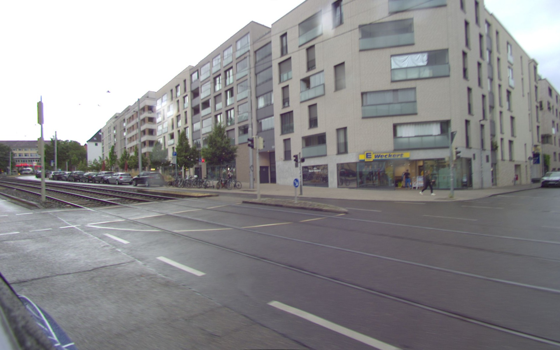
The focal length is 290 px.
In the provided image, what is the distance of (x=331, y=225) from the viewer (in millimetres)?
8622

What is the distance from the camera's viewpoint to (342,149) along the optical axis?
87.6 ft

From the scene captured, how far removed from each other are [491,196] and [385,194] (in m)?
6.79

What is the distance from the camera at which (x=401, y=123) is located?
24.6 meters

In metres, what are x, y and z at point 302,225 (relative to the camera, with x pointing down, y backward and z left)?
(1.54, -8.97, -0.83)

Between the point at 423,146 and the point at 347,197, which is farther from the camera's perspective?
the point at 423,146

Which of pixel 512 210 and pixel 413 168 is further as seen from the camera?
pixel 413 168

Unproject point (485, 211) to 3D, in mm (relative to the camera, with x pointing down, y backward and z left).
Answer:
(1552, -12339, -8884)

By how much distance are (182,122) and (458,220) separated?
2081 inches

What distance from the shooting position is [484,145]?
27.5 metres

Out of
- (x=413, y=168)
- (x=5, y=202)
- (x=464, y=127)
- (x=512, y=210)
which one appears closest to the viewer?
(x=512, y=210)

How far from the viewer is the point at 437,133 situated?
79.6 feet

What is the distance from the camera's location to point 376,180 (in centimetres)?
6228

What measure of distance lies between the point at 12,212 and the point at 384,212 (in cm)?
1580

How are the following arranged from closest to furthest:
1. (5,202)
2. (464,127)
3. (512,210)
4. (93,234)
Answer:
1. (93,234)
2. (512,210)
3. (5,202)
4. (464,127)

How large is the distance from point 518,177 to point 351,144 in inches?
1049

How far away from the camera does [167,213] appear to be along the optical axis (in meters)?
12.0

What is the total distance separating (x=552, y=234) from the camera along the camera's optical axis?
7073 mm

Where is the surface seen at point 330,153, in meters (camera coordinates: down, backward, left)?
(-1.91, -27.50, -5.16)

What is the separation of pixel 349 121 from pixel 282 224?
1879cm

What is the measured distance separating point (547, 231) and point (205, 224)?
9.42 meters

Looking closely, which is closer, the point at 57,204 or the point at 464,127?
the point at 57,204

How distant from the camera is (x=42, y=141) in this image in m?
14.5
